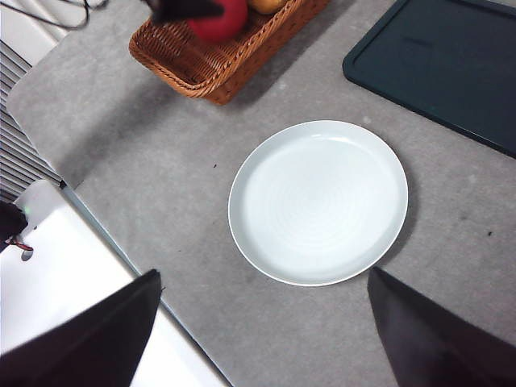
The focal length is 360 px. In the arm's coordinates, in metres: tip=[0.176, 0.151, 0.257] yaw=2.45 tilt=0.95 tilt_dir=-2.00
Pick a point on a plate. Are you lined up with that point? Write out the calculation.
Plate: pixel (318, 202)
Going straight down, the gripper lands at: (358, 358)
Error right in the picture ≈ -0.020 m
Error up in the picture ≈ 0.148 m
Picture right, in the arm's axes = (cos(yaw), sin(yaw)) = (cos(2.45), sin(2.45)) = (-0.770, 0.638)
Picture up, in the arm's axes = (-sin(yaw), cos(yaw)) = (-0.638, -0.770)
Move = error right * picture right + error up * picture up = -0.020 * (-0.770, 0.638) + 0.148 * (-0.638, -0.770) = (-0.079, -0.127) m
New position = tip + move = (0.176, 0.151) + (-0.079, -0.127) = (0.097, 0.024) m
Length of the move = sqrt((-0.079)^2 + (-0.127)^2) = 0.150 m
Lined up (within 0.02 m)? 0.150 >= 0.02, so no
